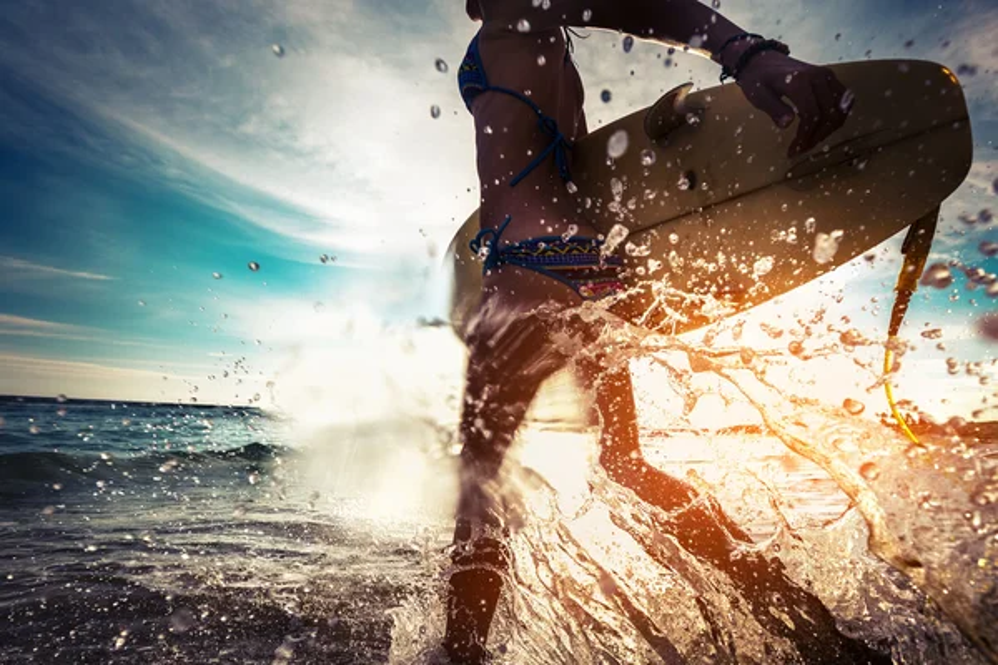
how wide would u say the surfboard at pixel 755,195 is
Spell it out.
nineteen inches
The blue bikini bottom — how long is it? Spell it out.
eleven inches
